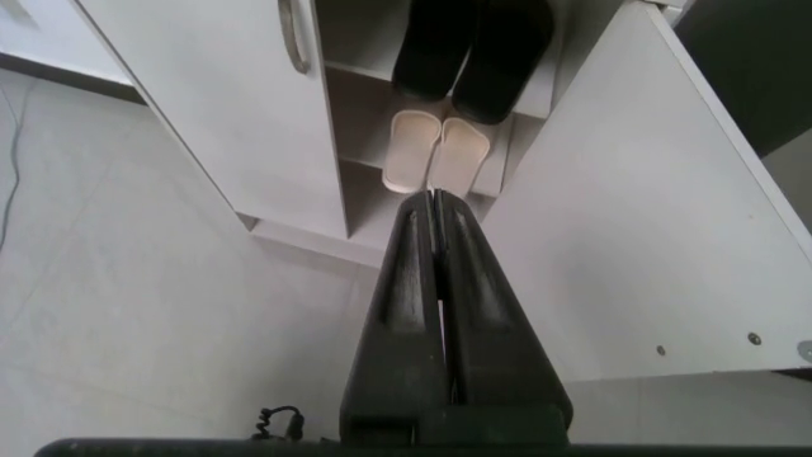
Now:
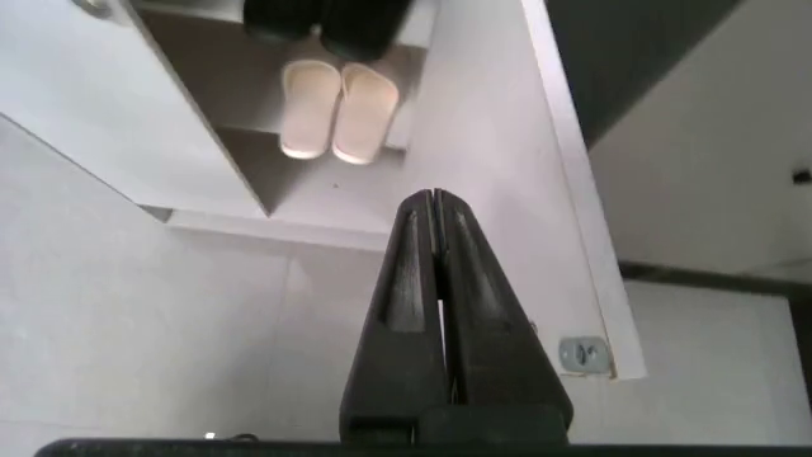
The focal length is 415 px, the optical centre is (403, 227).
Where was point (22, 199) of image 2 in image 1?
[129, 194]
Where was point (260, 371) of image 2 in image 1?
[315, 379]
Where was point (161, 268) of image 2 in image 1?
[238, 271]
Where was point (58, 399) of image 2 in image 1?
[134, 375]
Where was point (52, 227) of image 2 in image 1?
[150, 221]
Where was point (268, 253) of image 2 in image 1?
[335, 270]
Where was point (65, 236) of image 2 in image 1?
[160, 231]
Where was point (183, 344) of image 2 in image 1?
[248, 343]
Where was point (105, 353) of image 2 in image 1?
[180, 340]
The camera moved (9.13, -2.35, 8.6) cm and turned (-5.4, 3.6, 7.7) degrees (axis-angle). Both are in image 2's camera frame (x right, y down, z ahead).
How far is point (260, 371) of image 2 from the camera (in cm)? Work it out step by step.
Same point in image 1: (315, 379)
Lens distortion: small
With the camera's turn undone = (315, 379) rotated by (5.4, -3.6, -7.7) degrees = (309, 350)
Shift in x = 309 - 260 = 49 px
Pixels from centre = 309 - 403 = -94 px
Depth = (focal length * move right - pixels from centre * move ahead) / shift = (415 * 9.13 - (-94) * 8.6) / 49 = (3788.95 - (-808.4)) / 49 = 4597.35 / 49 = 93.8 cm
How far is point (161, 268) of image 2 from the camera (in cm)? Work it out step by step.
Same point in image 1: (238, 271)
Lens distortion: small
With the camera's turn undone = (238, 271) rotated by (5.4, -3.6, -7.7) degrees = (214, 256)
Shift in x = 214 - 161 = 53 px
Pixels from centre = 214 - 403 = -189 px
Depth = (focal length * move right - pixels from centre * move ahead) / shift = (415 * 9.13 - (-189) * 8.6) / 53 = (3788.95 - (-1625.4)) / 53 = 5414.35 / 53 = 102.2 cm
